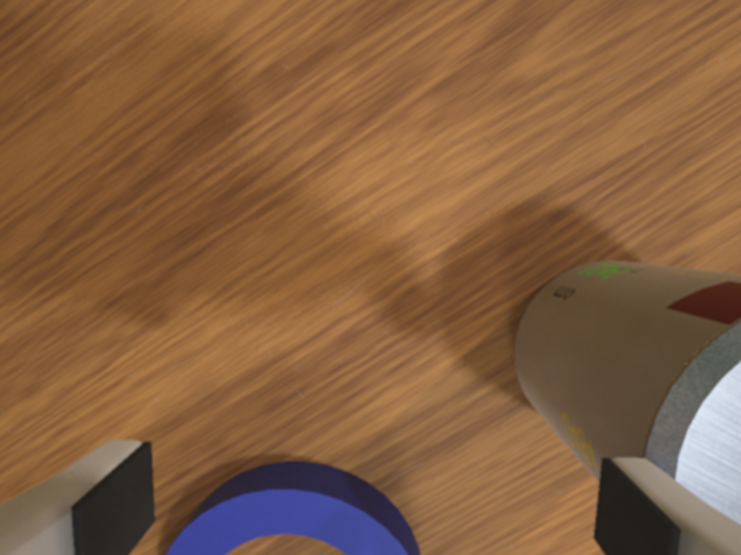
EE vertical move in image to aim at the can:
Up.
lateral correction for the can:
Right.
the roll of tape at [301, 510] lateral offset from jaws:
Left: 3.0 cm.
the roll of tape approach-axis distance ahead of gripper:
8.4 cm.
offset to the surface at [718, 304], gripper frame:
Right: 7.5 cm, up: 3.7 cm, forward: 1.2 cm.
